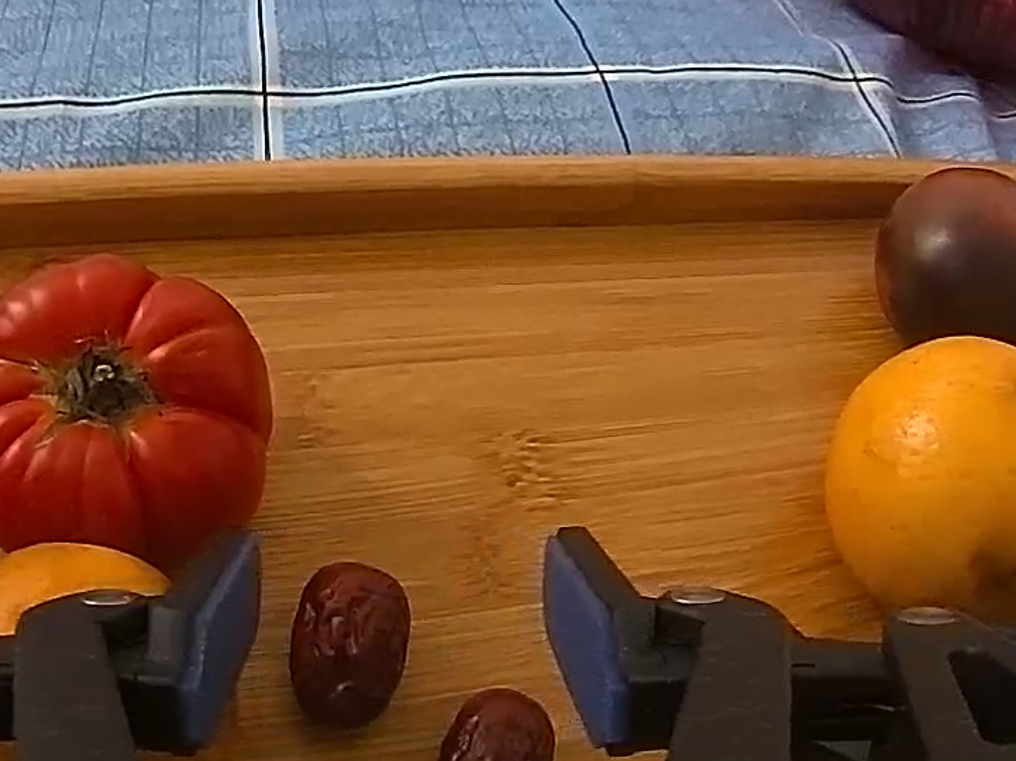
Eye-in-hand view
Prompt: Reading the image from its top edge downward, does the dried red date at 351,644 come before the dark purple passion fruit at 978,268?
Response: no

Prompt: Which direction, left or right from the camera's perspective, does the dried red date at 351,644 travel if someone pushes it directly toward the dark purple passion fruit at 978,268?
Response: right

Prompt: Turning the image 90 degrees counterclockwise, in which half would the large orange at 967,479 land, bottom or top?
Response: top

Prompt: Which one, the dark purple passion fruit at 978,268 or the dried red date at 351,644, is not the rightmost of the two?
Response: the dried red date

